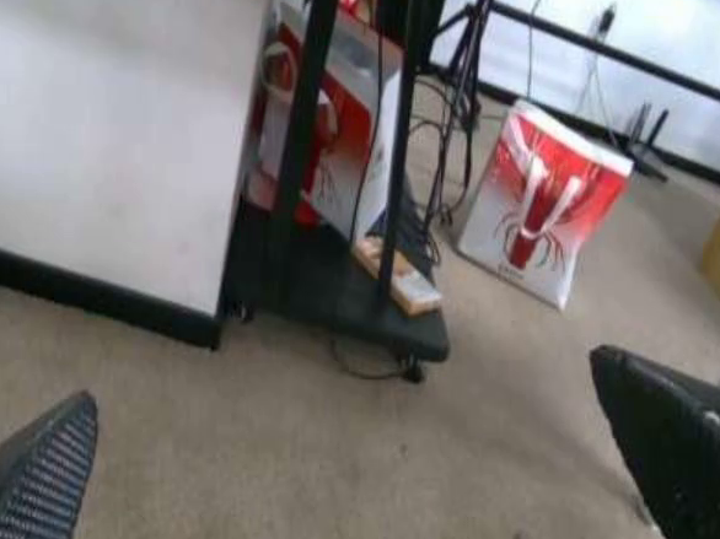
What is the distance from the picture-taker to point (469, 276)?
59.41 inches

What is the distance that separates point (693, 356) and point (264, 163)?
1.19 m

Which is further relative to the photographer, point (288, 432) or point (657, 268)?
point (657, 268)

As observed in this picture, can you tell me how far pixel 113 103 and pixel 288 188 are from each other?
0.30 metres

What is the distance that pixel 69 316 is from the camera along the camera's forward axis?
2.944 feet

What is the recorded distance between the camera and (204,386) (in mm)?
897

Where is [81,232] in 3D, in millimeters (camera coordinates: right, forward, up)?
(-423, 877, 43)

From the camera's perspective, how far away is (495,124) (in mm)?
2714

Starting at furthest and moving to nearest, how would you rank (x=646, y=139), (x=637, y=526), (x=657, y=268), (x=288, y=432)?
1. (x=646, y=139)
2. (x=657, y=268)
3. (x=637, y=526)
4. (x=288, y=432)

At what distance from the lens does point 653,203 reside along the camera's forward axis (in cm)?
259.5

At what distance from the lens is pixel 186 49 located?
79.7 cm

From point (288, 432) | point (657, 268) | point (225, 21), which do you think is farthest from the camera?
point (657, 268)

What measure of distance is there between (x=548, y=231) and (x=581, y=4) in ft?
5.67

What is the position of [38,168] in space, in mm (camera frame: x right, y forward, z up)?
(-467, 834, 111)

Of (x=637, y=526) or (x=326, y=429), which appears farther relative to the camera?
(x=637, y=526)

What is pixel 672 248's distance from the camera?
224.6cm

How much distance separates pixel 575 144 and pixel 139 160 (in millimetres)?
1031

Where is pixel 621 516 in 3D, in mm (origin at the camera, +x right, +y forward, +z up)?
(443, 1047, -318)

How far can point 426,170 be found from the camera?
192.1 cm

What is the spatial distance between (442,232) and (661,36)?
1909 mm

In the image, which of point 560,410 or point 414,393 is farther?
point 560,410

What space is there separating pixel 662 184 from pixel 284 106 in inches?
92.60

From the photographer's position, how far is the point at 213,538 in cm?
71.3
